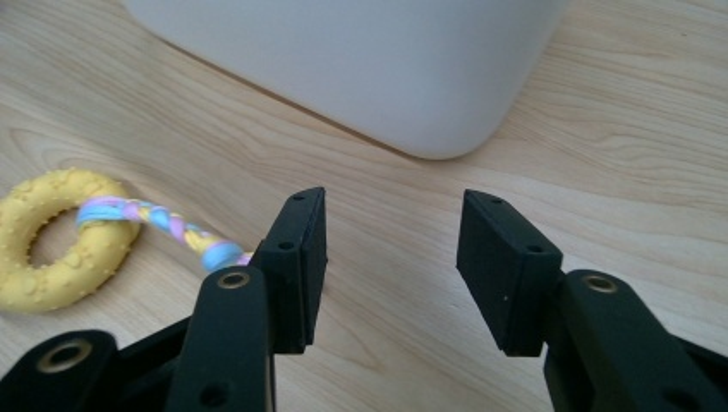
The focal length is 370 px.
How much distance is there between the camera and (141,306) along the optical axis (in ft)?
0.548

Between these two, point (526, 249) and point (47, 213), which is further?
point (47, 213)

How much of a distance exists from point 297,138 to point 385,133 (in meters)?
0.052

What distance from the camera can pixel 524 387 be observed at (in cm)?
14.5

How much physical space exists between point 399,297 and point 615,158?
0.432 ft

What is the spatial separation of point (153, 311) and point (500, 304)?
0.499 feet

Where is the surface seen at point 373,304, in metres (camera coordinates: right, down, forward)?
(0.004, 0.043, 0.162)

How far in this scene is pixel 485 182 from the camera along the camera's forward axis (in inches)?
7.29

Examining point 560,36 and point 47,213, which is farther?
point 560,36

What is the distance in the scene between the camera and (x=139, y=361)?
62 millimetres

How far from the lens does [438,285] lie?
0.537 ft

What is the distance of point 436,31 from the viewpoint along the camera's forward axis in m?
0.123

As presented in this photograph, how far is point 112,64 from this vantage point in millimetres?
237

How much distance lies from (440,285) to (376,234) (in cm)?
3.7

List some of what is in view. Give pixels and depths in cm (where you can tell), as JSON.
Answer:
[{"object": "white bin", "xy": [361, 59], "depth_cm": 15.0}, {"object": "braided rope", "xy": [163, 222]}, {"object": "yellow ring toy", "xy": [54, 237]}]

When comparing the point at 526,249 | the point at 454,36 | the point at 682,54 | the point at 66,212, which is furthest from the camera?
the point at 682,54

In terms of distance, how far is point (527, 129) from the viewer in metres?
0.198

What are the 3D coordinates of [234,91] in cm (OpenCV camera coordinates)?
(-7.6, -6.7, 22.0)
